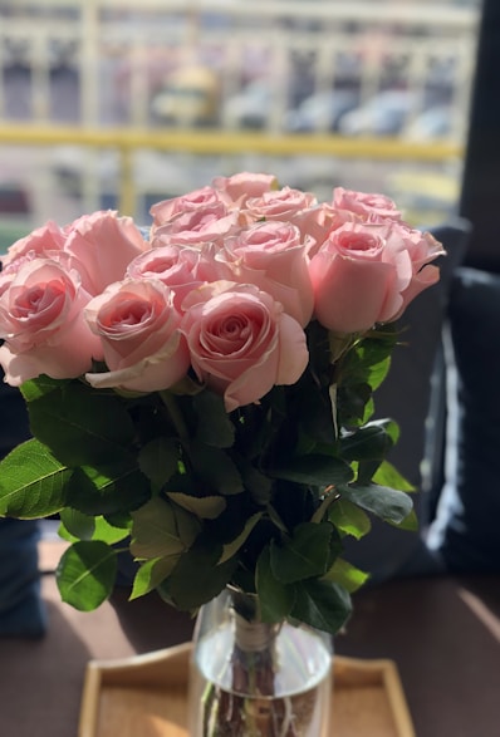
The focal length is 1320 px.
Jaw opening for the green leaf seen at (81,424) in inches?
2 in

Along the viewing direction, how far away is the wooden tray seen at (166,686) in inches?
47 in

